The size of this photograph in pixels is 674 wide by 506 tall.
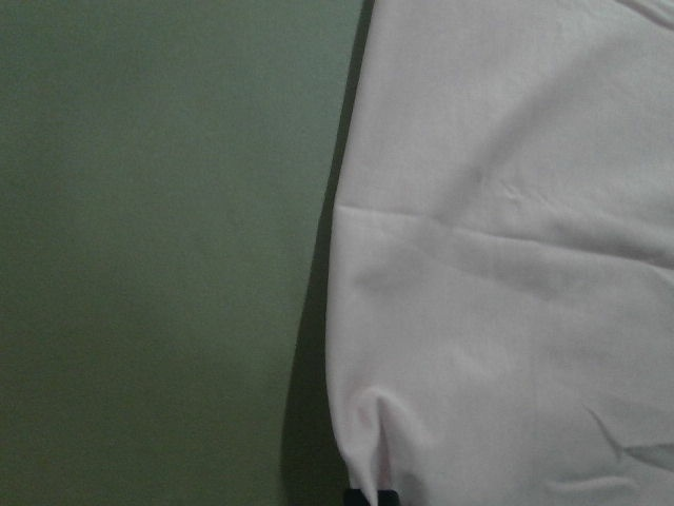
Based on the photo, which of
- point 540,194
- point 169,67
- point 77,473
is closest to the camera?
point 77,473

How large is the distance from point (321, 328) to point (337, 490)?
5.5 centimetres

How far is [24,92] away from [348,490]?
164 mm

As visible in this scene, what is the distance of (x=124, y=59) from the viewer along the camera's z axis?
169 mm

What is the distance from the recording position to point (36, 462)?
14.8cm

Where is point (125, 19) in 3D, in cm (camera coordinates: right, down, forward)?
(-7.4, -8.3, 17.1)

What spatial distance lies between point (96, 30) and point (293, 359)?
0.132 meters

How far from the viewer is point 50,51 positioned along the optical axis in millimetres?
164

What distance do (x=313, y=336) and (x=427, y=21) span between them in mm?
131

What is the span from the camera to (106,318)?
0.517ft

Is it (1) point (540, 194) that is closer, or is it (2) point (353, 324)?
(2) point (353, 324)

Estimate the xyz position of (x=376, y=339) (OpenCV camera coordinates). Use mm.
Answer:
(14, 30, 172)

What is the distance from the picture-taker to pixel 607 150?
205 mm

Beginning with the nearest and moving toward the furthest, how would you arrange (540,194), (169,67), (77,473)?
(77,473)
(169,67)
(540,194)

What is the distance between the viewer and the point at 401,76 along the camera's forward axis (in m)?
0.189

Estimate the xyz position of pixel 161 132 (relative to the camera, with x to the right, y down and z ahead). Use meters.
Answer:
(-0.061, -0.043, 0.169)

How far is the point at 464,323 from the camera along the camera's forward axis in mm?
182

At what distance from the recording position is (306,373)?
0.169m

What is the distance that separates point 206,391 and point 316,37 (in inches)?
5.29

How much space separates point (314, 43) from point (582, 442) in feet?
0.595

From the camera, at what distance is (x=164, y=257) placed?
0.537 feet

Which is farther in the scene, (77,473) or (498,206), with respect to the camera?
(498,206)

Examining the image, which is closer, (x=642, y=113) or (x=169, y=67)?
(x=169, y=67)
